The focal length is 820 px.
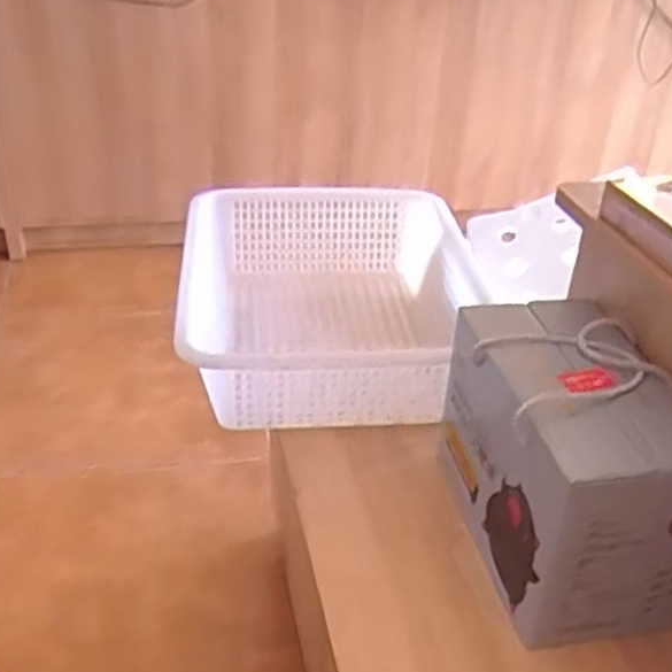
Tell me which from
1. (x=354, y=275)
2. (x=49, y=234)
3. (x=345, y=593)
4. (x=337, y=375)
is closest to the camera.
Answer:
(x=345, y=593)

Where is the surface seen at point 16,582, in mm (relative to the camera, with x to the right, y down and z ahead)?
(-532, 412, 1362)

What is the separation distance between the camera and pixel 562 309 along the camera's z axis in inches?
34.26

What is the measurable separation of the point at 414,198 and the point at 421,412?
1.364 ft

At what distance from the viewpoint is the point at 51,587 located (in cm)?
135.2

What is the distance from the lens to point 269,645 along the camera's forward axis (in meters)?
1.21

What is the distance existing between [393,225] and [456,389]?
0.47 m

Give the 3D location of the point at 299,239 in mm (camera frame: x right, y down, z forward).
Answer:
(-56, -148, 1271)

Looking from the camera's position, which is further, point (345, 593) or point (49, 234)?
point (49, 234)

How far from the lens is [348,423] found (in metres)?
0.96

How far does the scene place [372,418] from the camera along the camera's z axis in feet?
3.13

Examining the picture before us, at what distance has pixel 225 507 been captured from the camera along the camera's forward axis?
142.2cm

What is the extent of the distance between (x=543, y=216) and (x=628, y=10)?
1.19 metres

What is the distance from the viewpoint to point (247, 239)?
4.152ft

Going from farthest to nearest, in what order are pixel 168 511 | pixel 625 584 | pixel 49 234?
pixel 49 234, pixel 168 511, pixel 625 584

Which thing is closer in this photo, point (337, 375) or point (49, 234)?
point (337, 375)

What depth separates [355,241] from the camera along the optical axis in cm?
127.8

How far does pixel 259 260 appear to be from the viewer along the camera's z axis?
1.29 m

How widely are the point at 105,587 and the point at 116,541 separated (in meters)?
0.08

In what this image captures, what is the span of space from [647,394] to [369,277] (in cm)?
61.4

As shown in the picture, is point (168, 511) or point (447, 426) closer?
point (447, 426)

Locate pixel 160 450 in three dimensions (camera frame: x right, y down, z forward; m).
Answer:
(-0.323, 0.212, 1.508)

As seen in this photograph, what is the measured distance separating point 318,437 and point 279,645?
43.7 cm
